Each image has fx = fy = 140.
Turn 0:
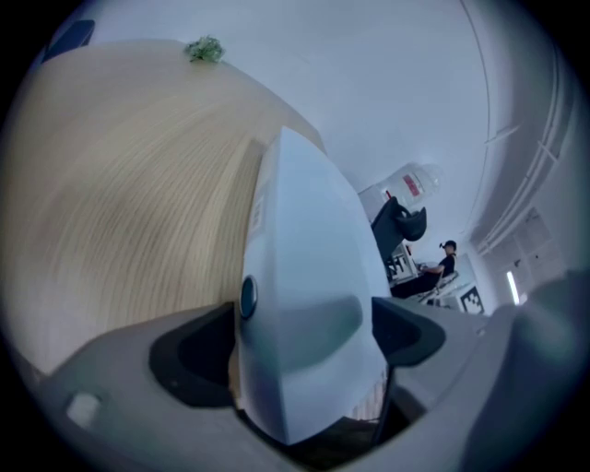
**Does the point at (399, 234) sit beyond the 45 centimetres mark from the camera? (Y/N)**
Y

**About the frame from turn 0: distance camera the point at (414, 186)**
The depth is 77.0 centimetres.

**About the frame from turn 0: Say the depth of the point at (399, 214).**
Roughly 72.0 centimetres from the viewpoint.

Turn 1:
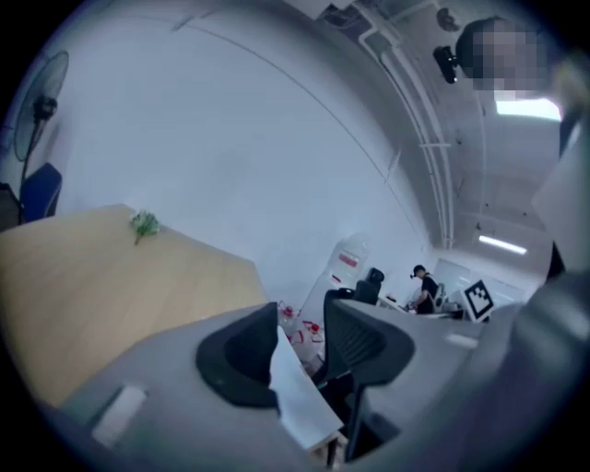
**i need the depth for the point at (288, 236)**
Maybe 92.1 centimetres.

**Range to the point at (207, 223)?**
I'd estimate 69.4 centimetres.

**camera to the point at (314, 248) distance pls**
Roughly 101.9 centimetres from the viewpoint.

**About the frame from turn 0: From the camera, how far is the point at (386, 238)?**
77.3 centimetres, roughly.

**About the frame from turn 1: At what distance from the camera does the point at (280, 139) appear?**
Close to 72.8 centimetres.

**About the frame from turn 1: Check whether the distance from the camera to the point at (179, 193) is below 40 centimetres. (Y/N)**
N

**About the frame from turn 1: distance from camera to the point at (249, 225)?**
Looks like 80.1 centimetres.

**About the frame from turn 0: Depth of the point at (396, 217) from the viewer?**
72.2 centimetres from the camera.

